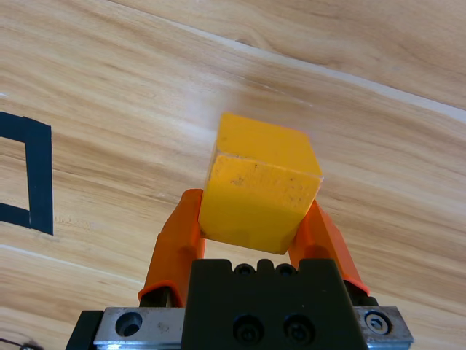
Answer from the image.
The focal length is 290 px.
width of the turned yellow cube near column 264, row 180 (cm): 4.1
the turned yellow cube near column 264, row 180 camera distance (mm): 107
